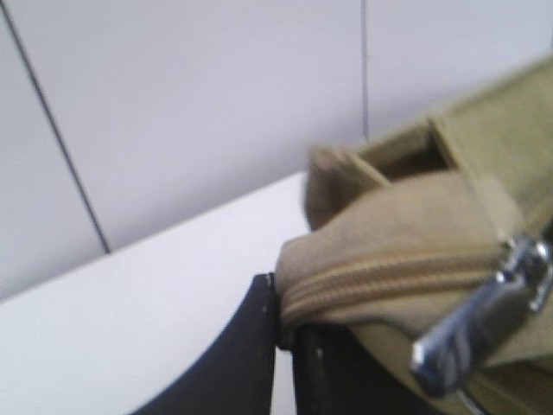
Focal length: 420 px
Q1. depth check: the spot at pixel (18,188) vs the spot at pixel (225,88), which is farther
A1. The spot at pixel (225,88)

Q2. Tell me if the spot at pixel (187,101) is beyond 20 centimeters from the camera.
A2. Yes

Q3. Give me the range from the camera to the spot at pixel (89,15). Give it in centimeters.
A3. About 34.0 centimeters

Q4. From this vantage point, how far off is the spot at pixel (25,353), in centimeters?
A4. About 31.0 centimeters

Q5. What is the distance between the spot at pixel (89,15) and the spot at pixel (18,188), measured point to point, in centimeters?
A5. About 15.4 centimeters

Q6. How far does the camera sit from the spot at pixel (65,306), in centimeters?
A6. About 34.5 centimeters

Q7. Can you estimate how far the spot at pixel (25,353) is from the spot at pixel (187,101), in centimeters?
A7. About 25.0 centimeters

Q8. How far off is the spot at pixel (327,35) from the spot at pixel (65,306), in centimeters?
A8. About 37.9 centimeters

